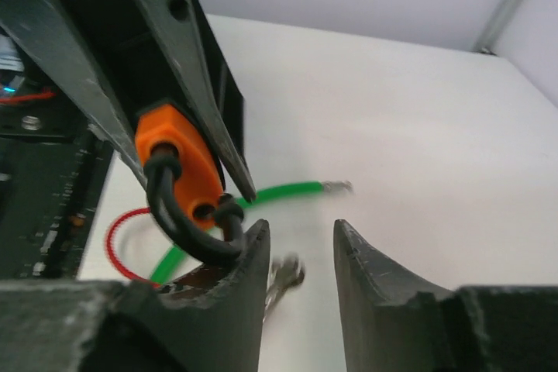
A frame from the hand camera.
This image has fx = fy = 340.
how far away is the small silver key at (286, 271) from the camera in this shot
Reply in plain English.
Estimated at 0.285 meters.

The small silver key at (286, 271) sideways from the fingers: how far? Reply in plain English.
0.013 meters to the left or so.

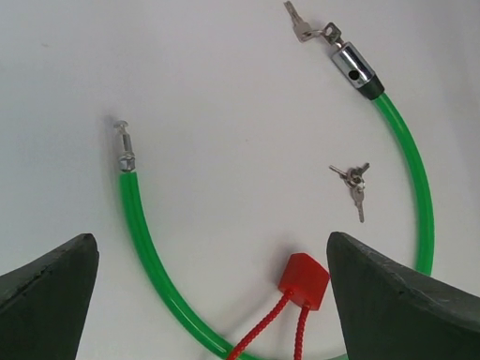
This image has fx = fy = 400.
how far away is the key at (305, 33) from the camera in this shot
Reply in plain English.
Estimated at 0.367 meters.

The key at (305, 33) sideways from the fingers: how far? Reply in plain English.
0.083 meters to the right or so.

